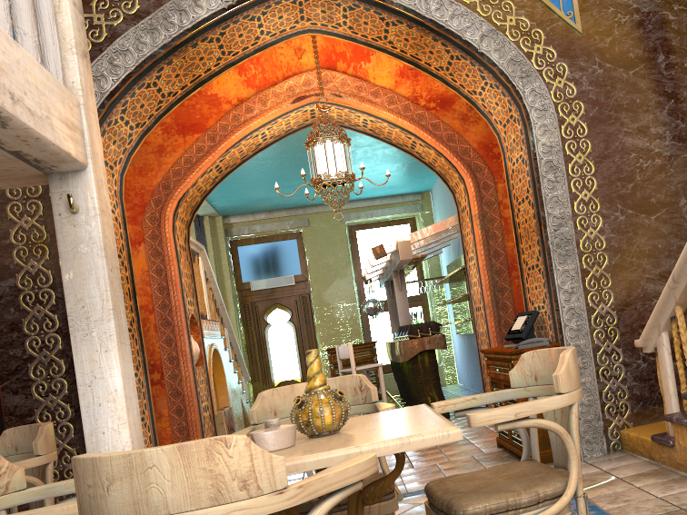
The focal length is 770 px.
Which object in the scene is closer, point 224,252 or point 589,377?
point 589,377

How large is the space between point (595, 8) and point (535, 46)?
692 mm

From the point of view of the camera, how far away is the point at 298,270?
58.4 ft

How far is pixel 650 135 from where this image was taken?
22.1ft

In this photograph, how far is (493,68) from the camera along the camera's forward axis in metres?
6.79

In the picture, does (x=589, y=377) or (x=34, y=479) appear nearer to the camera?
(x=34, y=479)

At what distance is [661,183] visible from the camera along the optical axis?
263 inches

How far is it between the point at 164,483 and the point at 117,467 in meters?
0.13

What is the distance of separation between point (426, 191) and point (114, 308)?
13.7 meters

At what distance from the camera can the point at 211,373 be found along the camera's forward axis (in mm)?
10928

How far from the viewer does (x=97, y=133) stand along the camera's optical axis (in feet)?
15.5

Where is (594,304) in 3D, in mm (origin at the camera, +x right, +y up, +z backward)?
(2204, -408, -6566)

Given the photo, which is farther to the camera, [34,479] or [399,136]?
[399,136]

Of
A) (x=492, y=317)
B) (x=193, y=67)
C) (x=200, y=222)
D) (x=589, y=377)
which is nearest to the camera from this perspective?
(x=589, y=377)

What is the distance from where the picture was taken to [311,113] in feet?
34.6

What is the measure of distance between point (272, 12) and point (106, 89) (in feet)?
5.10

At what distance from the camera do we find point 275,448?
2862 mm

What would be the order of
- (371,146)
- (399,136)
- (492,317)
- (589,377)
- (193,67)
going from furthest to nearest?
(371,146), (399,136), (492,317), (193,67), (589,377)

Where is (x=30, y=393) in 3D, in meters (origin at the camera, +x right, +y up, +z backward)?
(-2.27, -1.04, -6.50)

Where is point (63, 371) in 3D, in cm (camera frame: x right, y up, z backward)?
(-205, -88, -650)

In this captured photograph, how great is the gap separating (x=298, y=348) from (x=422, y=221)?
390 cm

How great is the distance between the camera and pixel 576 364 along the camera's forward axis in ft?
9.95

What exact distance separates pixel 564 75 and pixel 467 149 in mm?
3211
